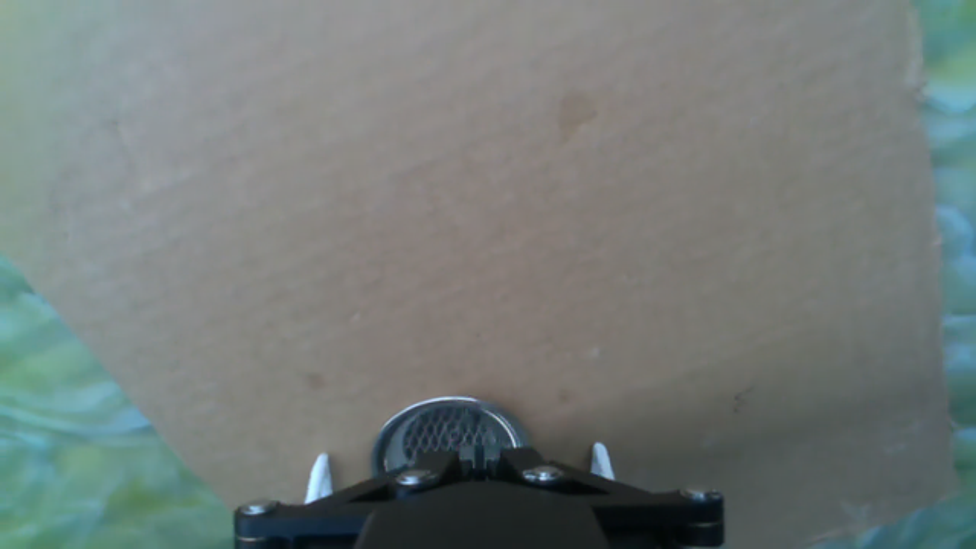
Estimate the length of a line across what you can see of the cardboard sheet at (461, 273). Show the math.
Physical size ≈ 31.5 cm
Edge pixels: (28, 273), (934, 273)
Apparent size = 934 - 28 = 906 px
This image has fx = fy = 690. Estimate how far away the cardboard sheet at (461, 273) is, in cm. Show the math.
Distance = focal length × physical size / apparent size = 690 × 31.5 / 906 = 24.0 cm
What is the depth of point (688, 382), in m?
0.267
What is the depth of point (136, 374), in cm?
24.8
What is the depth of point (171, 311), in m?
0.236
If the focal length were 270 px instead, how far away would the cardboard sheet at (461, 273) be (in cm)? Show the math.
Distance = focal length × physical size / apparent size = 270 × 31.5 / 906 = 9.4 cm
